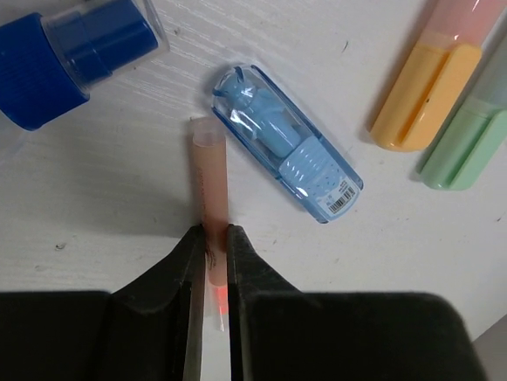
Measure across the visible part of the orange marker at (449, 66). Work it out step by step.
True size ≈ 2.3 cm
Opposite edges: (413, 47), (470, 77)
Size in the image = √((470 − 413)² + (77 − 47)²) = 64 px
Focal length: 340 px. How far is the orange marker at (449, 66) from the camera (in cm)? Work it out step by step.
Distance = focal length × true size ÷ size in the image = 340 × 2.3 ÷ 64 = 12.2 cm
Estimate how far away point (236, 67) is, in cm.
11.0
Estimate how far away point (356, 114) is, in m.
0.138
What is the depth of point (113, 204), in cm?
12.8
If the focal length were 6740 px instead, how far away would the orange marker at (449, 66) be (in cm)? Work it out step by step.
Distance = focal length × true size ÷ size in the image = 6740 × 2.3 ÷ 64 = 242.2 cm
